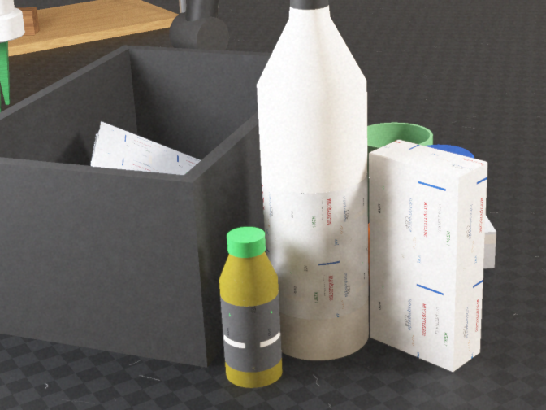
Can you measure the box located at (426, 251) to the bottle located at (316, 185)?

Approximately 10.5 centimeters.

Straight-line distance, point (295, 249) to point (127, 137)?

Approximately 32.7 centimeters.

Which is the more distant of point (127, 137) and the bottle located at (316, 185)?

Point (127, 137).

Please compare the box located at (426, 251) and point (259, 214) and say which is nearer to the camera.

The box located at (426, 251).

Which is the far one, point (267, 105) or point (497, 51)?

Point (497, 51).

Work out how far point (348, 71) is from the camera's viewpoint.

Approximately 80.6 centimeters.

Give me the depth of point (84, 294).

Approximately 89.8 centimeters.

